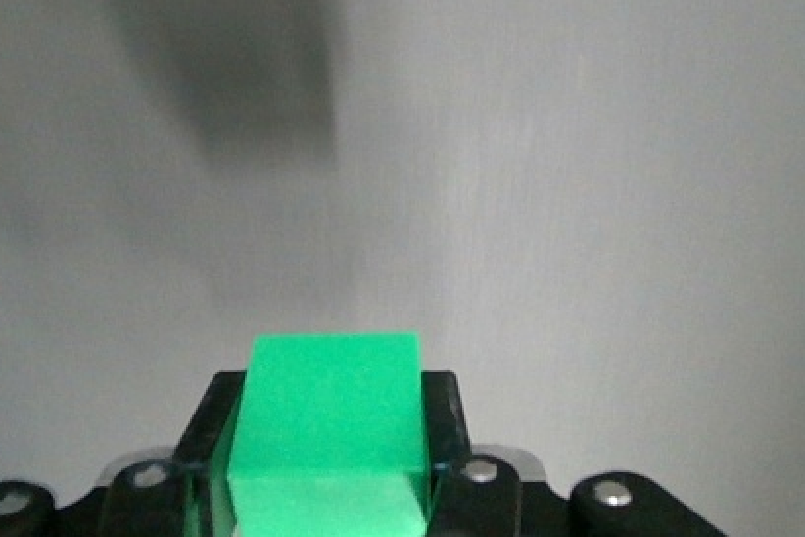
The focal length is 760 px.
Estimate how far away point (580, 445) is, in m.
0.278
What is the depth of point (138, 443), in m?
0.262
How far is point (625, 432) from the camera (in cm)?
27.5
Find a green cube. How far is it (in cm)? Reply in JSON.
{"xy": [330, 457], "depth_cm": 13.2}
